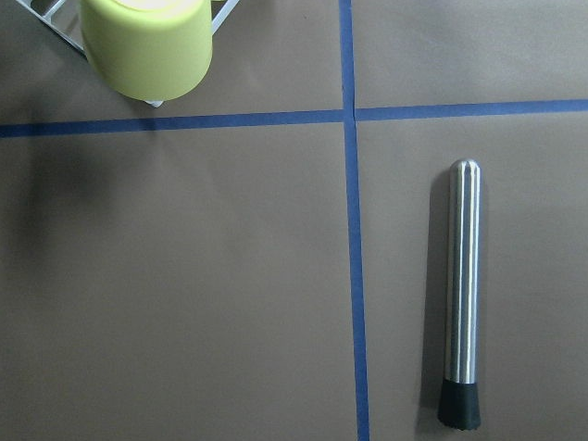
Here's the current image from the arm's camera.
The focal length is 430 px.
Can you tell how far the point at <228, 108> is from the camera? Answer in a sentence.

It's 34 cm away.

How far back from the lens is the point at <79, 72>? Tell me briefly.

About 34 cm.

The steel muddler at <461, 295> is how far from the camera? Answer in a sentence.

I'd say 33 cm.

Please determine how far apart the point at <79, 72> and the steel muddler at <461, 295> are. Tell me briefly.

approx 35 cm

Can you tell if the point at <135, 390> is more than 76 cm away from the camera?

No.

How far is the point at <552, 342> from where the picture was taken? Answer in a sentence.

I'd say 36 cm.

